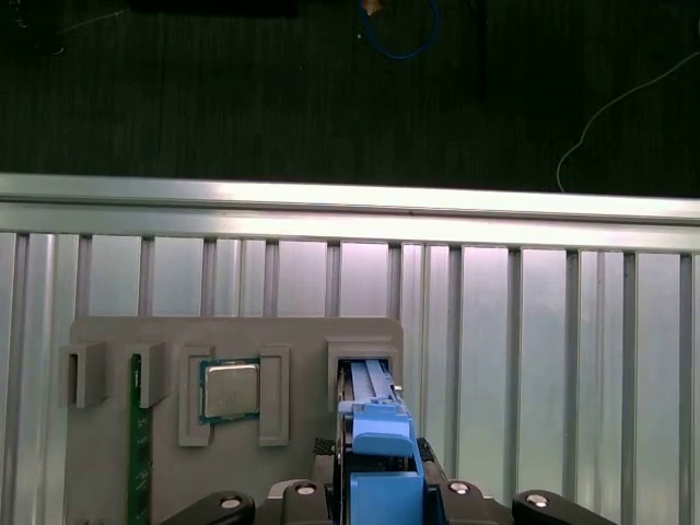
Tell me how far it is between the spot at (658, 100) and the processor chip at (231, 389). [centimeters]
Around 137.3cm.
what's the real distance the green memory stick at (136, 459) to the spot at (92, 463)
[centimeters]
Just about 3.9cm.
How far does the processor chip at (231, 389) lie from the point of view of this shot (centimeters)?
Somewhere near 26.0cm.
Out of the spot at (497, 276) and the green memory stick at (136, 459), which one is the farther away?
My answer is the spot at (497, 276).
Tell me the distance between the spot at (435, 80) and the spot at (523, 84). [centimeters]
Somewhere around 23.4cm.
